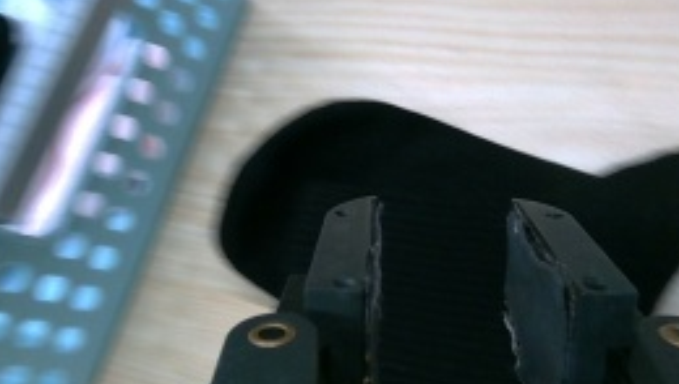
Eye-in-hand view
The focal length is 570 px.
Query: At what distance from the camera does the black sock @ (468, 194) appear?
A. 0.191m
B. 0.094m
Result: A
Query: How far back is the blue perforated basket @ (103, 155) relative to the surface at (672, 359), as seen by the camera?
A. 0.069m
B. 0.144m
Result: B
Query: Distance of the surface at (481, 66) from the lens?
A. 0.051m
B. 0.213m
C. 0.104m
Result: B
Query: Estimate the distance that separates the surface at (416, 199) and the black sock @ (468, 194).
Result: 0.018m
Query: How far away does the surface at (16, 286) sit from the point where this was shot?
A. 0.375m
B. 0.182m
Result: B
